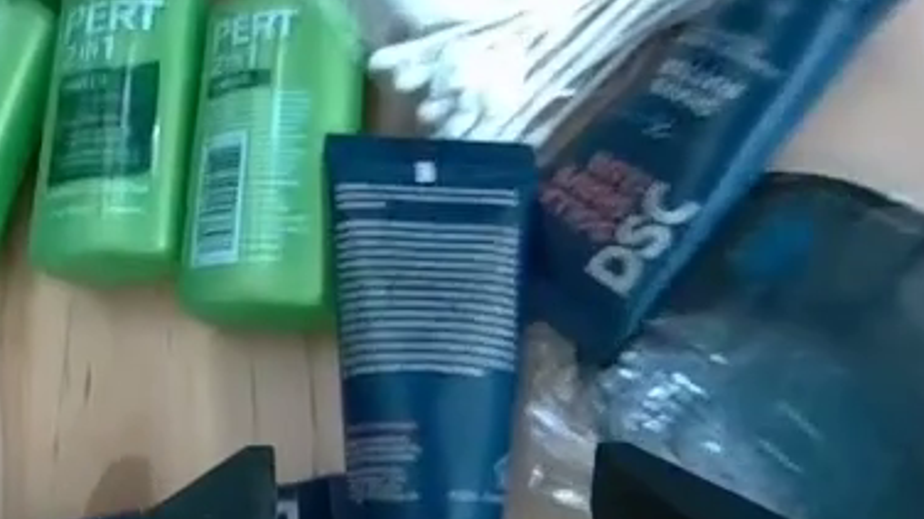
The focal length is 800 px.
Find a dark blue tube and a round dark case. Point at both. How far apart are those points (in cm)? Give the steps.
Dark blue tube: pixel (421, 370), depth ≈ 15.1 cm
Round dark case: pixel (910, 387), depth ≈ 14.3 cm
Difference across the image ≈ 8.8 cm
Depth difference = 15.1 − 14.3 = 0.8 cm
Distance = √(difference across the image² + depth difference²) = √(8.8² + 0.8²) = 8.8 cm
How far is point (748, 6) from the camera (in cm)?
16.5
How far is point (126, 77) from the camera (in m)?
0.183
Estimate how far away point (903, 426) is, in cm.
14.1
